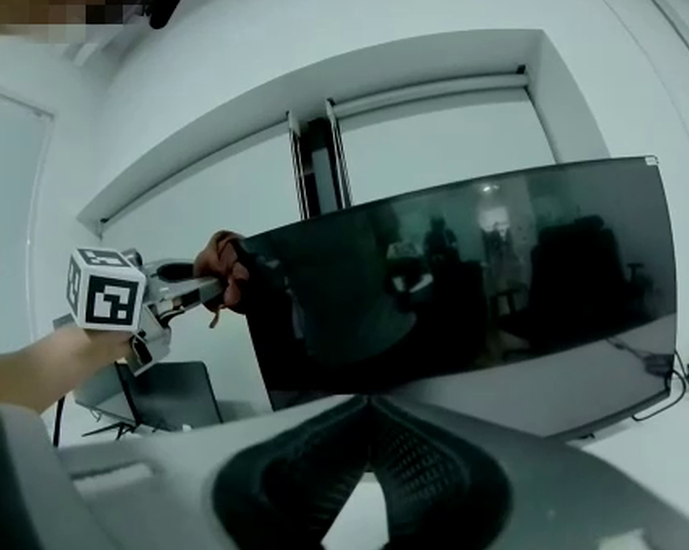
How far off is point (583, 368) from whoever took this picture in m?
0.207m.
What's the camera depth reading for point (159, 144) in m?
0.743m.
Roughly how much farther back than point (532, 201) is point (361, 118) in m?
0.527m.
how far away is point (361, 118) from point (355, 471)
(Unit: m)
0.902m.
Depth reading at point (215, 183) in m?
0.843m.
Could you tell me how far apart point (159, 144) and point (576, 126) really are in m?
1.382m.
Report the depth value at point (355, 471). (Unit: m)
0.095m.
